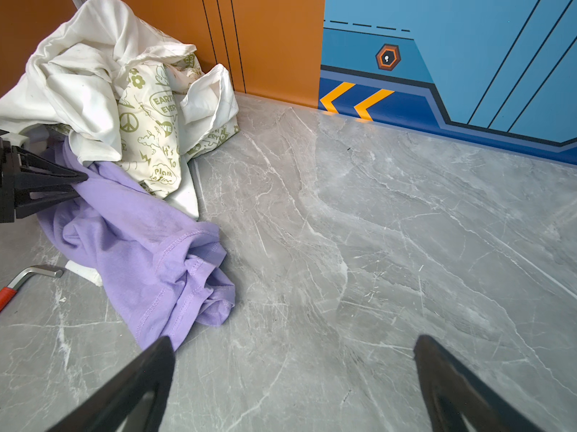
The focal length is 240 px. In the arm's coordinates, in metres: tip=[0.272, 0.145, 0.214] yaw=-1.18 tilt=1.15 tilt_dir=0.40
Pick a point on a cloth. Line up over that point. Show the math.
Cloth: pixel (156, 254)
Going straight down, the gripper lands at: (297, 391)
Gap right in the image ≈ -0.161 m
Gap up in the image ≈ 0.121 m
Image right, in the arm's axes = (cos(yaw), sin(yaw)) = (cos(-1.18), sin(-1.18)) = (0.381, -0.925)
Image up, in the arm's axes = (-sin(yaw), cos(yaw)) = (0.925, 0.381)
Move = gap right × image right + gap up × image up = -0.161 × (0.381, -0.925) + 0.121 × (0.925, 0.381) = (0.051, 0.195) m
New position = tip + move = (0.272, 0.145) + (0.051, 0.195) = (0.323, 0.340) m
Distance to move = √(0.051² + 0.195²) = 0.202 m
Lined up already (within 0.02 m)? 0.202 ≥ 0.02, so no
